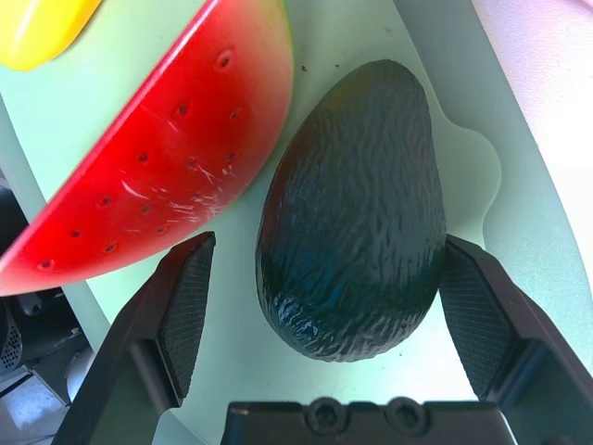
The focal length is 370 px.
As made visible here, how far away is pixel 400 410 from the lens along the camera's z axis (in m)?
0.063

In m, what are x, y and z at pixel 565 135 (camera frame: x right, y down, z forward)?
(0.084, -0.026, 0.111)

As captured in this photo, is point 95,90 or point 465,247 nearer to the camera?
point 465,247

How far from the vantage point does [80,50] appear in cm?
15.9

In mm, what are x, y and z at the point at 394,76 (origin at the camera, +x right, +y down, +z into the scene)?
(29, -41, 102)

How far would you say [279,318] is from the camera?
100mm

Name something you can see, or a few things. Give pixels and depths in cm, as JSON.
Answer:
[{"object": "dark green avocado", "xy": [357, 212], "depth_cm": 8.9}]

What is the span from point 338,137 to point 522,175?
0.067 meters

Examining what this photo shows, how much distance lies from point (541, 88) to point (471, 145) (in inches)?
0.99

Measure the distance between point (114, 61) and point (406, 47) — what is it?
0.394 ft

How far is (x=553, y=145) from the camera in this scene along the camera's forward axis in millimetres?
113

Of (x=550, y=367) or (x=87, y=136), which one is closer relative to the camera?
(x=550, y=367)

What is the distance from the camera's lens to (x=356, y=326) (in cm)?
9.3

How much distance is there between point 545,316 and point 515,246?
0.049 metres

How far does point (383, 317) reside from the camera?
0.305 ft

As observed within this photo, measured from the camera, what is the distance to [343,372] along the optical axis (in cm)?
15.1

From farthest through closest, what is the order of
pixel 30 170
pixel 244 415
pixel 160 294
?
pixel 30 170 → pixel 160 294 → pixel 244 415

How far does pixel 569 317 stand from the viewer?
0.120 m
